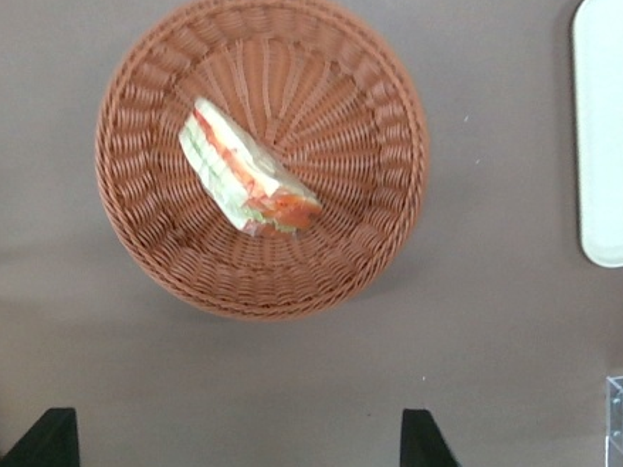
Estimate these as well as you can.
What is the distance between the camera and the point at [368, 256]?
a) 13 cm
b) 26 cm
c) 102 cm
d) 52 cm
d
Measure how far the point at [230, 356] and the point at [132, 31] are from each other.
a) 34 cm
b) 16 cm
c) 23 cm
a
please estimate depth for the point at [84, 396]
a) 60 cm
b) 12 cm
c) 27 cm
a
